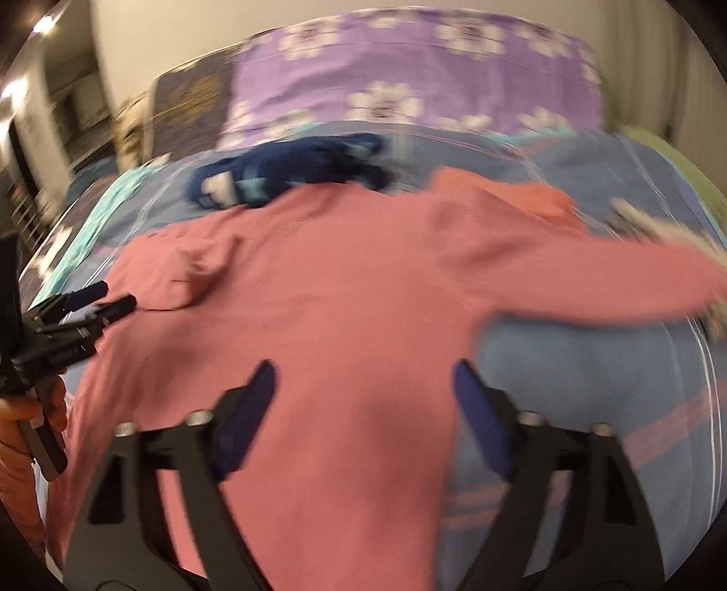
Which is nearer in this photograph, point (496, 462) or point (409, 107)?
point (496, 462)

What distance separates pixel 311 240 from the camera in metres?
0.28

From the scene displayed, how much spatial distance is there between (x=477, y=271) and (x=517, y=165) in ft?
1.59

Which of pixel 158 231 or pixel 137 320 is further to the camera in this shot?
pixel 158 231

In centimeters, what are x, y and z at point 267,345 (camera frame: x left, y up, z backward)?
(7.3, -4.3, -19.9)

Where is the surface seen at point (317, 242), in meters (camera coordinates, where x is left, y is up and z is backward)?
(0.047, 0.046, -0.277)

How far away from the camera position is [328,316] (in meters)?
0.21

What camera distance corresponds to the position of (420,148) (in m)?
0.52

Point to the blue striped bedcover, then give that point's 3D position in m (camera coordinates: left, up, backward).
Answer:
(591,364), at (-0.166, -0.056, -0.149)

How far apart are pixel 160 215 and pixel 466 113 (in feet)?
3.02

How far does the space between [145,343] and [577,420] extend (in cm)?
36.4

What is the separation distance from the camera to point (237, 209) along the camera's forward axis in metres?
0.35

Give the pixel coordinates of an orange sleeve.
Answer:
(21, 488)

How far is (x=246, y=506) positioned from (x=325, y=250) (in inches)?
8.90

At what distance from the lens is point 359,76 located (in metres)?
0.74

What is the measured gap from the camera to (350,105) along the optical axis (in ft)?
2.57

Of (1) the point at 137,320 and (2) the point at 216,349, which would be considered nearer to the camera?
(2) the point at 216,349

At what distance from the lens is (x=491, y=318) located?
0.19m

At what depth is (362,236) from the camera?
27.3cm
